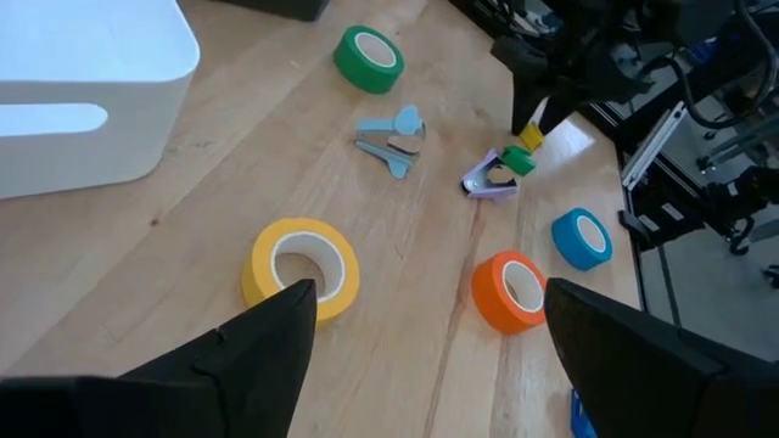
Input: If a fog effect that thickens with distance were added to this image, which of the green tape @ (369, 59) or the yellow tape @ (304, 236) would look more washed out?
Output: The green tape.
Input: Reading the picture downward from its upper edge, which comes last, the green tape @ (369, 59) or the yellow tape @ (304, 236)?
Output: The yellow tape.
